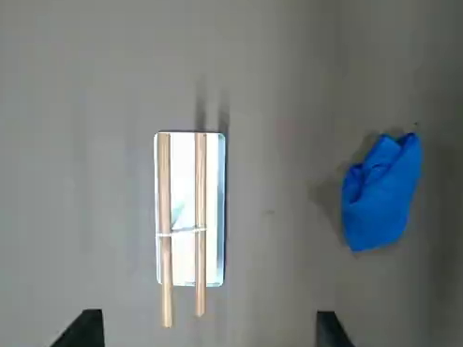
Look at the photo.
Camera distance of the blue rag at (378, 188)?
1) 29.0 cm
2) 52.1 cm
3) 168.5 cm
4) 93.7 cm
2
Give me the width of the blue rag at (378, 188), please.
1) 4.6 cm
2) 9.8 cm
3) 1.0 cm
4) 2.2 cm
2
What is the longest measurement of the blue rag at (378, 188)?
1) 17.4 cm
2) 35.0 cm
1
